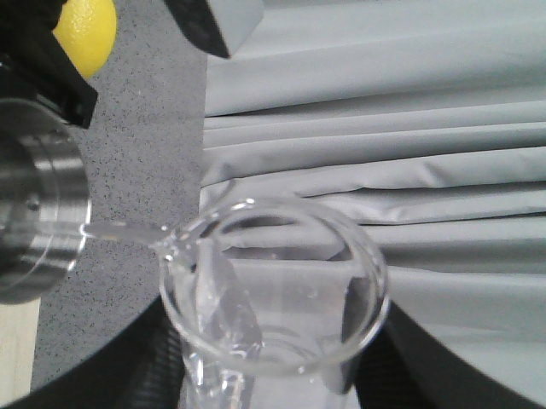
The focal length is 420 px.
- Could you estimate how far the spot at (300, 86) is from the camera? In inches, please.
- about 26.2 inches
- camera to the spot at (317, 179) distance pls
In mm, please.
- about 614 millimeters
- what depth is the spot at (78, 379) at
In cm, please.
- about 6.9 centimeters
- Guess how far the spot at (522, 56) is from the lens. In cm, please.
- about 60.8 centimeters
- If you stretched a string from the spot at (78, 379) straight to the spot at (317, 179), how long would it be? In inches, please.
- about 21.9 inches
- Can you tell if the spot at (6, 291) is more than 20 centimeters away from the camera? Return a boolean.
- false
